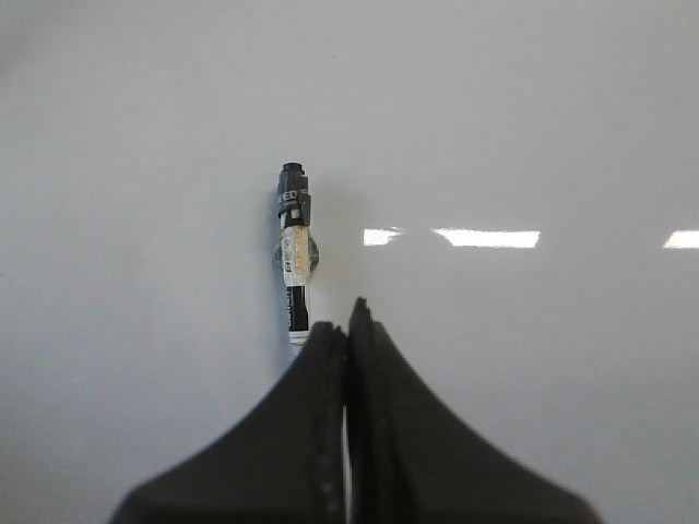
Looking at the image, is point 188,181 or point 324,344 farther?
point 188,181

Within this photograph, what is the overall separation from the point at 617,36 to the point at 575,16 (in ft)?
0.111

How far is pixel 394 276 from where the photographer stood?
368mm

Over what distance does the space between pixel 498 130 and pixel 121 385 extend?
309 millimetres

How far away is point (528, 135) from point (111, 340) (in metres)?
0.316

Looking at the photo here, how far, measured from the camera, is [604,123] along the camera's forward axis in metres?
0.382

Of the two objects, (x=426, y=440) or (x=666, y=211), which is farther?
(x=666, y=211)

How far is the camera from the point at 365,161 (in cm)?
37.4

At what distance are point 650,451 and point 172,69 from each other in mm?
416

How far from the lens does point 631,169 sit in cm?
37.9

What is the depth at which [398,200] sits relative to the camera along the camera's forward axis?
0.373 m

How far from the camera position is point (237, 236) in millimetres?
366

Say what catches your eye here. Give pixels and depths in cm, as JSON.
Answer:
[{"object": "whiteboard", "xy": [524, 121], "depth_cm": 38.1}, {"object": "marker", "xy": [293, 257], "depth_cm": 34.2}]

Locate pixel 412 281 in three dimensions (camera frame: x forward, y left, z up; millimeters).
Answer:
(368, -43, -30)

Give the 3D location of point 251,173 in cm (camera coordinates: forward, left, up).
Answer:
(37.0, 6.8, 4.5)

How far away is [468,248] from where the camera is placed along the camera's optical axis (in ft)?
1.216

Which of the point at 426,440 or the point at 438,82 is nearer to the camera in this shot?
the point at 426,440

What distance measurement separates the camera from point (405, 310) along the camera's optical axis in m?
0.366
